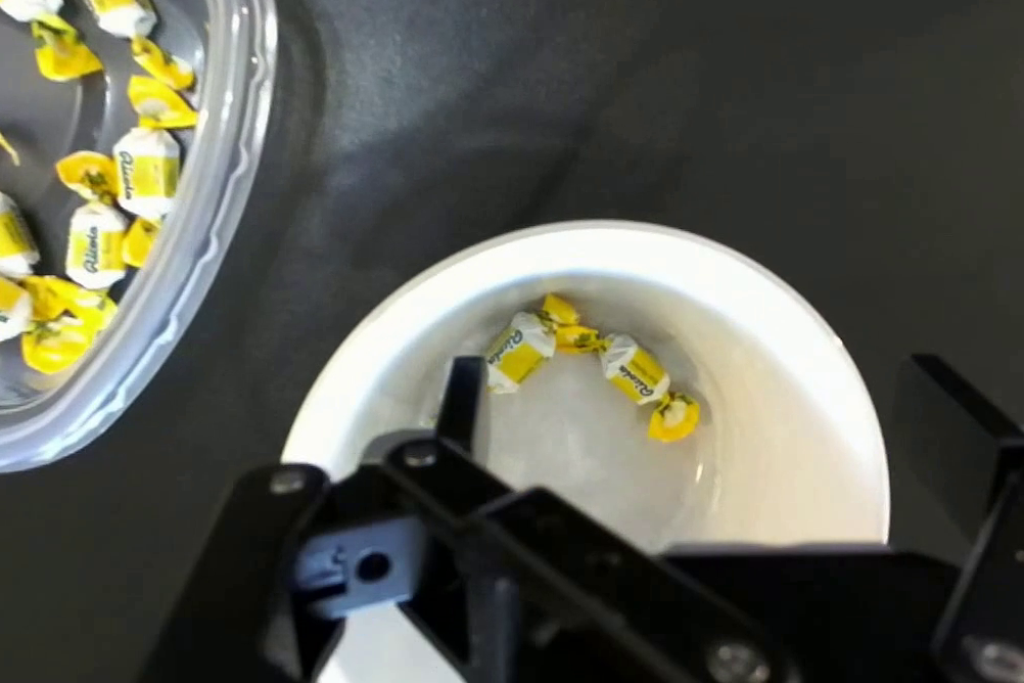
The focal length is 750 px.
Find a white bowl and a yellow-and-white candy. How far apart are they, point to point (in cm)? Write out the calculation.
White bowl: pixel (772, 480), depth ≈ 24.0 cm
Yellow-and-white candy: pixel (145, 152), depth ≈ 22.0 cm
Difference across the image ≈ 21.4 cm
Depth difference = 24.0 − 22.0 = 2.0 cm
Total distance = √(difference across the image² + depth difference²) = √(21.4² + 2.0²) = 21.5 cm
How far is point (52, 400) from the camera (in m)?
0.195
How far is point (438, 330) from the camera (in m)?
0.201
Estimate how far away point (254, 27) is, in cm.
18.6
